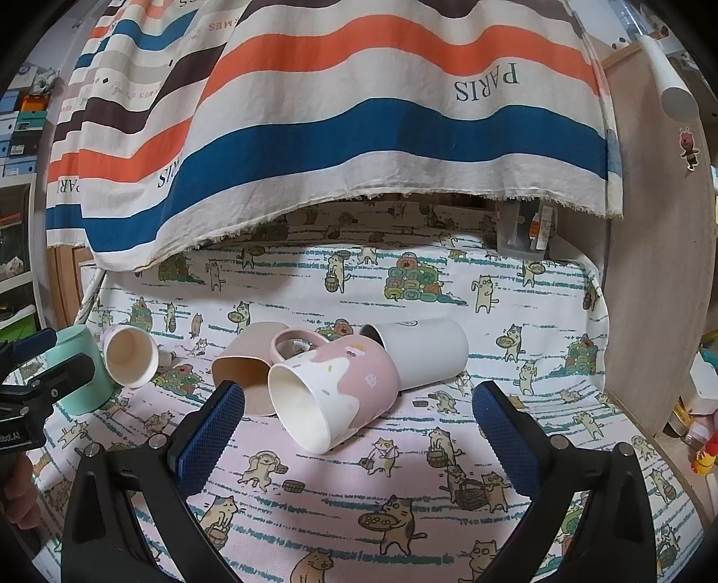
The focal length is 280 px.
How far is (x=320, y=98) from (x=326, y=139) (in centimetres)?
6.0

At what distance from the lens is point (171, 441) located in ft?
0.202

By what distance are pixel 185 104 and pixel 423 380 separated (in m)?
0.540

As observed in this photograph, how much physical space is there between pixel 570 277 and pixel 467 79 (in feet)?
1.067

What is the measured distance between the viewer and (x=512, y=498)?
150mm

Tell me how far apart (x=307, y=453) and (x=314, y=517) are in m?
0.068

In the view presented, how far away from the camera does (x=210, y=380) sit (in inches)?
11.97

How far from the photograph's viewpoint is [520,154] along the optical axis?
242 mm

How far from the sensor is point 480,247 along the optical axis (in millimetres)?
394

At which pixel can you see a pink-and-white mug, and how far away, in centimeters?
[335, 388], 19.1 centimeters

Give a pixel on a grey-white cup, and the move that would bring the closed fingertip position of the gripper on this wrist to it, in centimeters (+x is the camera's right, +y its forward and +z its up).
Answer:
(422, 353), offset (6.3, 14.5, -1.5)

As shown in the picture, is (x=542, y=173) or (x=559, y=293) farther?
(x=559, y=293)

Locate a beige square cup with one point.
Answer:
[244, 365]

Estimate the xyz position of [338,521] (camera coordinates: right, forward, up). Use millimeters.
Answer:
(-14, 144, -149)

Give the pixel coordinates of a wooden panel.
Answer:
(650, 268)

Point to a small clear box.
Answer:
(525, 233)

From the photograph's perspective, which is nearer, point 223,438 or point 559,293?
point 223,438

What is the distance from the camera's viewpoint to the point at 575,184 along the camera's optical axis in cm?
22.9

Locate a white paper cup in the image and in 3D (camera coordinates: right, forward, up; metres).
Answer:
(130, 357), at (-0.312, 0.275, -0.074)

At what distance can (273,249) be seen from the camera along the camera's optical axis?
1.208 ft

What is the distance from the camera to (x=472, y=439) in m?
0.223

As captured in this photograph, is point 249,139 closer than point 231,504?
No

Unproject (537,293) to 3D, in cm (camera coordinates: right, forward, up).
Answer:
(24.6, 32.5, 1.3)
